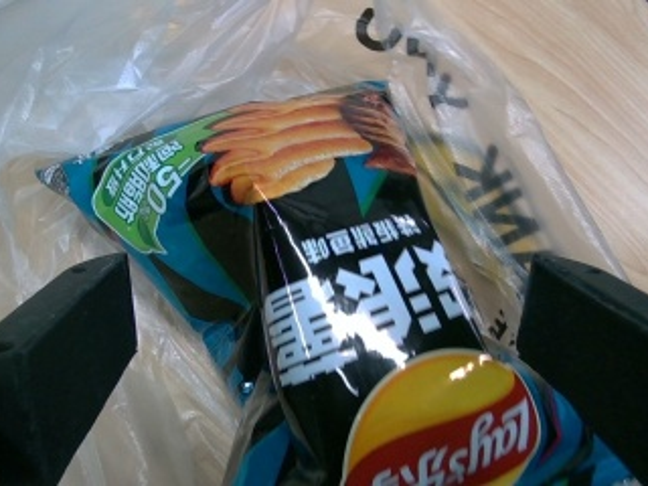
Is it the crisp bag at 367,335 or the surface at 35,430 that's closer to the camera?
surface at 35,430
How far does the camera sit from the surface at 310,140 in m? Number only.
0.142
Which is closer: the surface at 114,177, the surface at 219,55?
surface at 114,177
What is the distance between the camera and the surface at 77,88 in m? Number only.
0.152
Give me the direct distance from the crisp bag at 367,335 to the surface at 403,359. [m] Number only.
0.011
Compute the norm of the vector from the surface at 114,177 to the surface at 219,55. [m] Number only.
0.069
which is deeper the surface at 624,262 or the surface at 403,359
surface at 624,262
